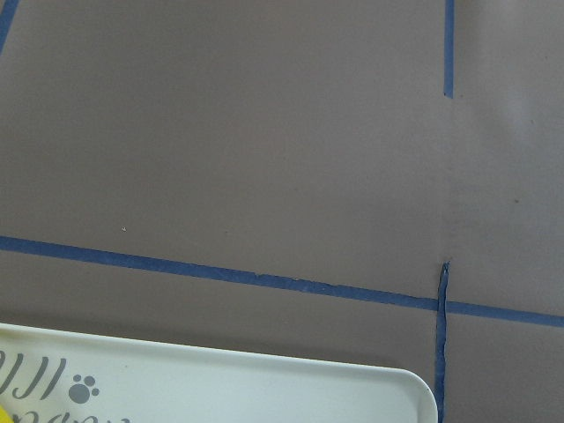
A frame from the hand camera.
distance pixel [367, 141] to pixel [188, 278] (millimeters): 201
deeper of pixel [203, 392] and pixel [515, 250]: pixel [515, 250]
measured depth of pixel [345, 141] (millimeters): 375
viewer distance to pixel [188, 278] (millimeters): 320
